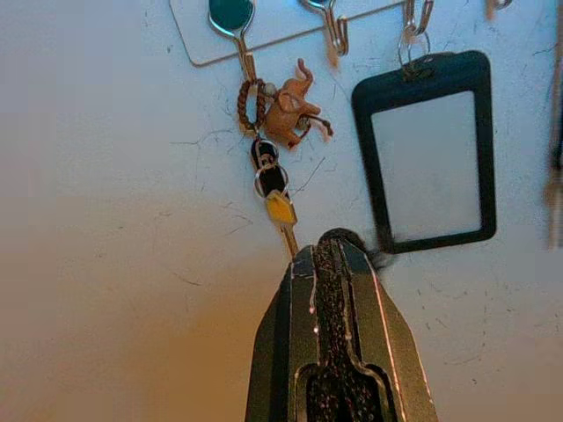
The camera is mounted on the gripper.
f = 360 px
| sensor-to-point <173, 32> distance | 14.7 cm |
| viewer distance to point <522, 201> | 18.4 cm |
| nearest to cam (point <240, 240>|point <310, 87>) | point <310, 87> |
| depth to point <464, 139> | 16.6 cm |
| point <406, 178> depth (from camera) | 17.1 cm |
